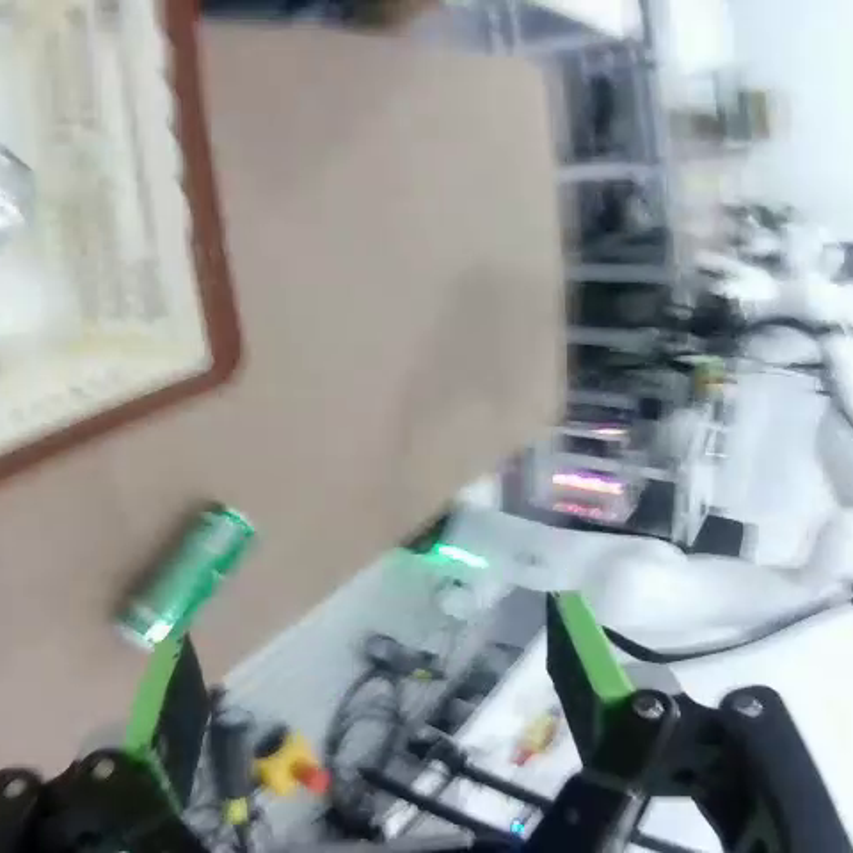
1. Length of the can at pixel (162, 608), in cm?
14.7 cm
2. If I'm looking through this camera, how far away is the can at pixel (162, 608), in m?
0.512 m
